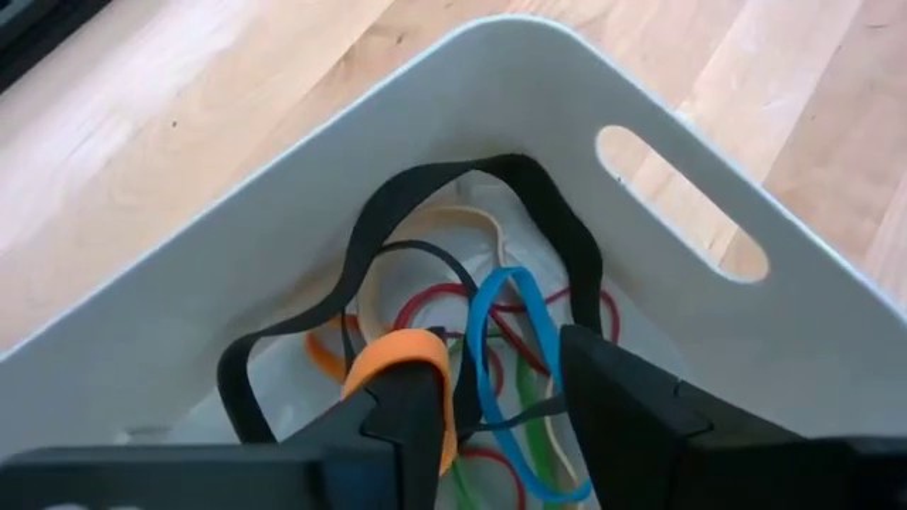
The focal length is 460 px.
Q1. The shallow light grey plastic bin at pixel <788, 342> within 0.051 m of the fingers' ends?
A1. No

